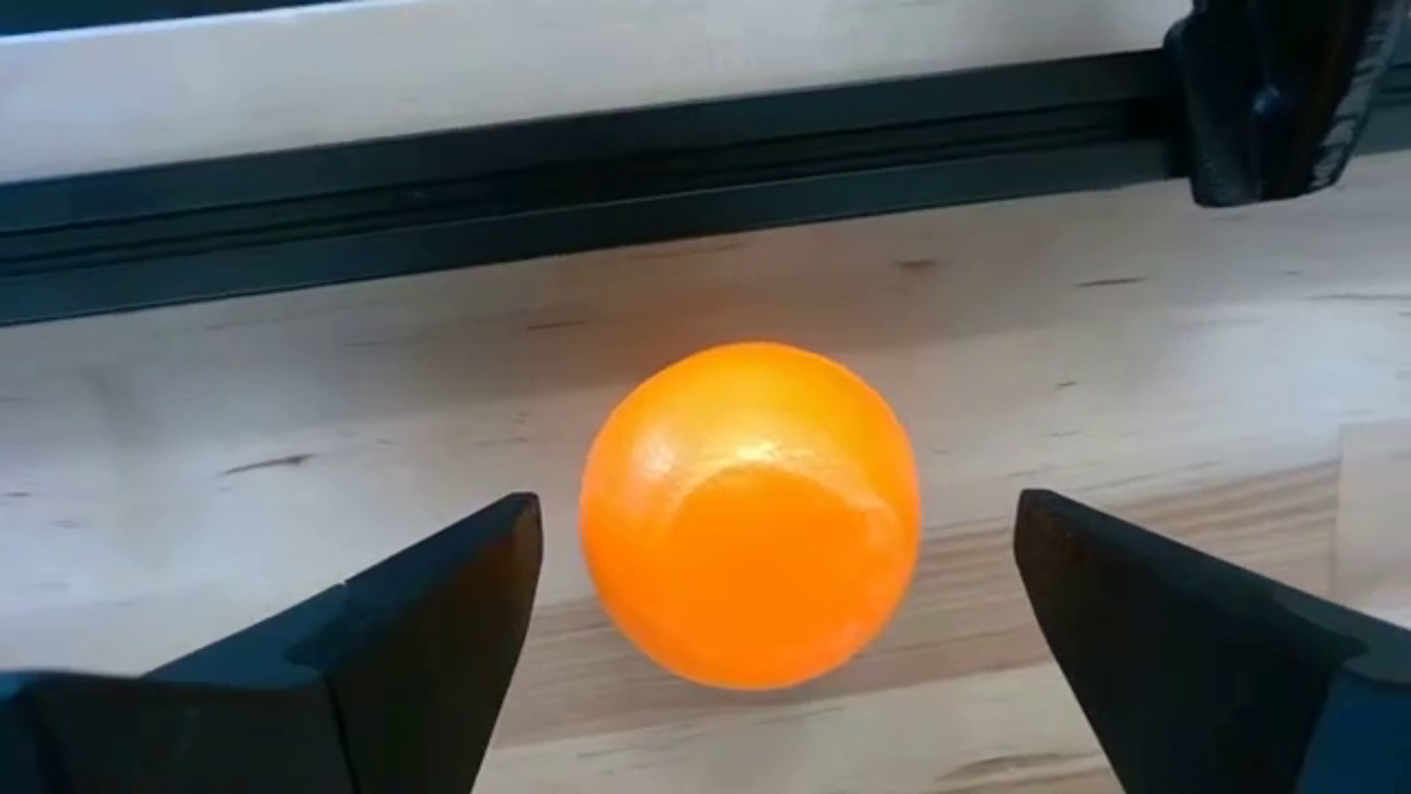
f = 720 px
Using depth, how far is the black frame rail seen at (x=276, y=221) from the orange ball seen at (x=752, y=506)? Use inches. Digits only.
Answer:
3.5
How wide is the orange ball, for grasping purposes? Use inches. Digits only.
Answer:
1.8
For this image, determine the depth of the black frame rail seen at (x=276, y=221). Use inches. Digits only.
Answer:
4.5
